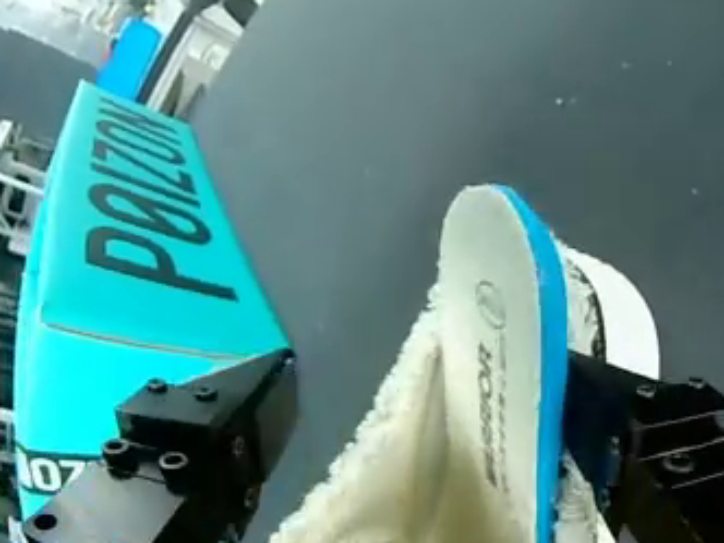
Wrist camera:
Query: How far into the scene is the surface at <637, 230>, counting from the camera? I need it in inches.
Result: Its depth is about 5.9 inches.
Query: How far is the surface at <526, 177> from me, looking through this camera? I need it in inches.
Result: Estimated at 7.4 inches.
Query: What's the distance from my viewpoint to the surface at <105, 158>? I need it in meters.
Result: Somewhere near 0.330 meters.
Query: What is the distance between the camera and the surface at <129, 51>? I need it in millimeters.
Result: 1047 millimeters or so.
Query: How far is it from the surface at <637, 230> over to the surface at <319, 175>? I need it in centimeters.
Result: The distance is about 20.6 centimeters.
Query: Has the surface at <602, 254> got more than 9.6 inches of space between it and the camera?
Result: Nope.
